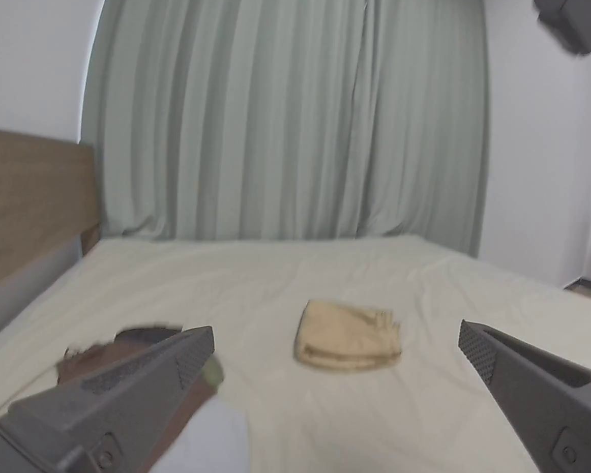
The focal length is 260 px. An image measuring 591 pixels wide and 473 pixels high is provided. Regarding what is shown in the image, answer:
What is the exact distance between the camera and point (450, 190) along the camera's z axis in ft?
6.031

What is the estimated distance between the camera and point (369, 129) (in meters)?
1.509

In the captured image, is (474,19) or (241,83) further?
(474,19)

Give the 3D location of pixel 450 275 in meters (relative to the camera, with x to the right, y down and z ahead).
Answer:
(0.674, 0.191, 1.049)

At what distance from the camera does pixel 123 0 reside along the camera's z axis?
892 millimetres

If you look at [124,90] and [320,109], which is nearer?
[124,90]

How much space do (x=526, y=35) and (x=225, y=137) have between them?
2.479 meters

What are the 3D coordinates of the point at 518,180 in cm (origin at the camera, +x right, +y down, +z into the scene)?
(177.2, -40.2, 163.1)

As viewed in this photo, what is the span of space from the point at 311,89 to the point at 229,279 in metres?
1.120

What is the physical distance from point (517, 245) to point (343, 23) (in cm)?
213.6

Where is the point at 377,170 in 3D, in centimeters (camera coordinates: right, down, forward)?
(53.1, -42.7, 162.2)

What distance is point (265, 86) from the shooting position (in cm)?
129.4

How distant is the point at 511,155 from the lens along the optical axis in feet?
5.407

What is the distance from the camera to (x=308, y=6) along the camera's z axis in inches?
47.61

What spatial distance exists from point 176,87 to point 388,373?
1468 millimetres

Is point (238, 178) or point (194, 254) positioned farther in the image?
point (238, 178)

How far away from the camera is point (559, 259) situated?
1.401 m

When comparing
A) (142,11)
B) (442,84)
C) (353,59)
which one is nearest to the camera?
(142,11)

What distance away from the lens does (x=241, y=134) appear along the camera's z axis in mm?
1342

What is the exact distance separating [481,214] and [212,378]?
92.90 inches

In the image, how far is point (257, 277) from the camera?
0.998m

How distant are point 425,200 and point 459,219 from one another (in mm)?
446

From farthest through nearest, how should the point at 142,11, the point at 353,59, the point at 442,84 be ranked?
the point at 442,84
the point at 353,59
the point at 142,11
